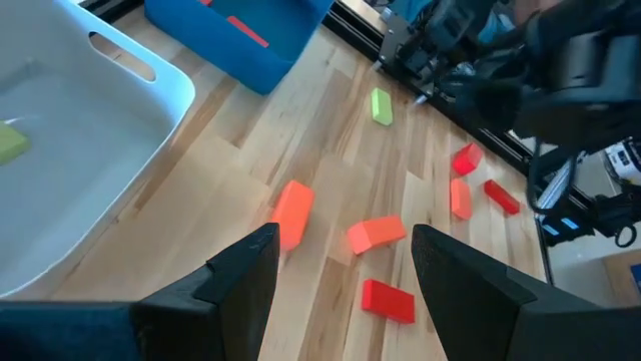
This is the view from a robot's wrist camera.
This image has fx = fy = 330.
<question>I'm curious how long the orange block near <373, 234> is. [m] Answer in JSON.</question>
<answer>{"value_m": 0.07}</answer>
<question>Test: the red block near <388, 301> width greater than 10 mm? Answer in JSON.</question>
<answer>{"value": true}</answer>
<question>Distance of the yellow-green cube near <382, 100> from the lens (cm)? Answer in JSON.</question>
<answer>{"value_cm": 53}</answer>
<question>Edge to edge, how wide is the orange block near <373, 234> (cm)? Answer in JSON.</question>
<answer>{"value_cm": 3}</answer>
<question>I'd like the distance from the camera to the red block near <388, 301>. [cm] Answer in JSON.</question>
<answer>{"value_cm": 34}</answer>
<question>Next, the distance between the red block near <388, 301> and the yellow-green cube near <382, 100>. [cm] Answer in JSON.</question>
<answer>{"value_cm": 32}</answer>
